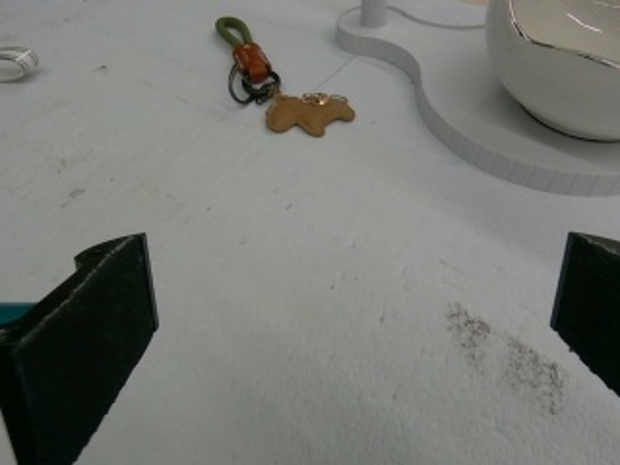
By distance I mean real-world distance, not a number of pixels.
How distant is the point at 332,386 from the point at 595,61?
175 mm

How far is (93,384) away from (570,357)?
0.573ft

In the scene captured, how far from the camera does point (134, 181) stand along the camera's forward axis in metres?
0.248

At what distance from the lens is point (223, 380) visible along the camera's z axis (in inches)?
6.73

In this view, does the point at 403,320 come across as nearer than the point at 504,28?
Yes

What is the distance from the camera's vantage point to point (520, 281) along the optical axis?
192 mm

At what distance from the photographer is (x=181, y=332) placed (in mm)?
185

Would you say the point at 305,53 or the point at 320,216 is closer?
the point at 320,216

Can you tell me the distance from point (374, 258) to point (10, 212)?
0.208 m

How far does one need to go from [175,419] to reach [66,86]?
0.280m

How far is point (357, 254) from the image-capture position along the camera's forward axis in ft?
0.677

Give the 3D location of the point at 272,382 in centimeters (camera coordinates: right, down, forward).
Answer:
(-1.5, 6.1, 16.9)

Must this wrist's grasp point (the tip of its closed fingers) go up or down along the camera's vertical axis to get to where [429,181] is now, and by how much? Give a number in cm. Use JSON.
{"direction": "up", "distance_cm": 3.7}

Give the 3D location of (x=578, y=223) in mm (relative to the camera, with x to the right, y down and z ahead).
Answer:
(135, -4, 211)

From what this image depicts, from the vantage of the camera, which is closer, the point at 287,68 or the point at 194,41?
the point at 287,68

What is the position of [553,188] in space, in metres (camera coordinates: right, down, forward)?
(0.129, -0.023, 0.224)

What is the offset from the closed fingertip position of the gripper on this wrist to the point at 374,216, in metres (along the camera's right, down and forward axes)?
(0.026, -0.017, 0.109)

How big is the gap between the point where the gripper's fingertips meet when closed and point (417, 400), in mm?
82

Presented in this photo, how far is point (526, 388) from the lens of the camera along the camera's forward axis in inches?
6.40

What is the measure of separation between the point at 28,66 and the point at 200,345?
0.923ft

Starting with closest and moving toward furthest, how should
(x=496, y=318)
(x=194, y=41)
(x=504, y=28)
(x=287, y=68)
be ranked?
(x=496, y=318) < (x=504, y=28) < (x=287, y=68) < (x=194, y=41)

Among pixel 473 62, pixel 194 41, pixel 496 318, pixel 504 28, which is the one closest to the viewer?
pixel 496 318

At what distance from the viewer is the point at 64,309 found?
0.063 metres

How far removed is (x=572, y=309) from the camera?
0.089 m

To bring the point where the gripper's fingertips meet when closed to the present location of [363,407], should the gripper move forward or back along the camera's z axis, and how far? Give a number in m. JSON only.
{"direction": "forward", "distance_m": 0.049}

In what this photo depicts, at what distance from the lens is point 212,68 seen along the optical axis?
324mm

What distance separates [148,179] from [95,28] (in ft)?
0.757
